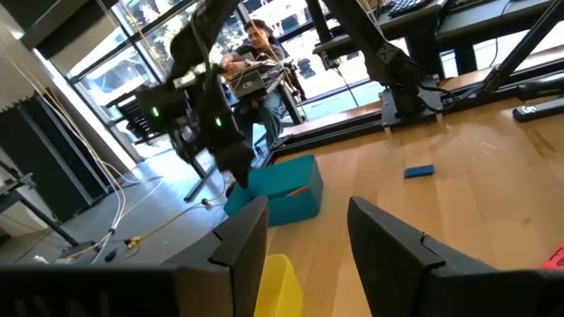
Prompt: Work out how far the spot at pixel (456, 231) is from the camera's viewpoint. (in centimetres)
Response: I'd estimate 37.7 centimetres.

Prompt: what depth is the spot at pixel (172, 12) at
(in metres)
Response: It's 3.536 metres away.

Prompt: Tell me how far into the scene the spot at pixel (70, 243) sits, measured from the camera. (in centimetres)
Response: Its depth is about 318.7 centimetres.

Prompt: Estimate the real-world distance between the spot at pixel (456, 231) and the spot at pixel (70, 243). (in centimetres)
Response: Roughly 395.2 centimetres in a straight line.

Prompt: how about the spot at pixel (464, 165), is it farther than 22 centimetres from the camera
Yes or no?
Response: Yes

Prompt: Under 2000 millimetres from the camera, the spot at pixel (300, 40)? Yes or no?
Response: No

